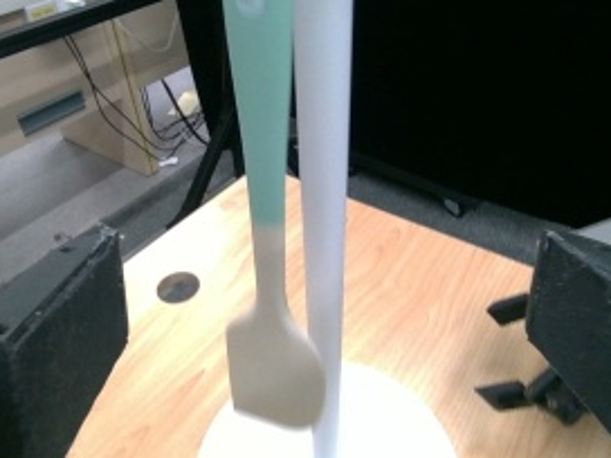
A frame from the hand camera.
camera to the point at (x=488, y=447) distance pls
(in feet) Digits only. 1.3
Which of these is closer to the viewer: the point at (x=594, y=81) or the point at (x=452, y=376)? point at (x=452, y=376)
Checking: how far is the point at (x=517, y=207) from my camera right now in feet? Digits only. 4.9
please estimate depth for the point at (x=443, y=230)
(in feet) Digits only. 5.1
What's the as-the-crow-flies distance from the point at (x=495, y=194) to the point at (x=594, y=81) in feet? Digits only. 1.4
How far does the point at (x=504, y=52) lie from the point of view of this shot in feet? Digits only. 4.1
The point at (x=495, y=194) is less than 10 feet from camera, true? yes
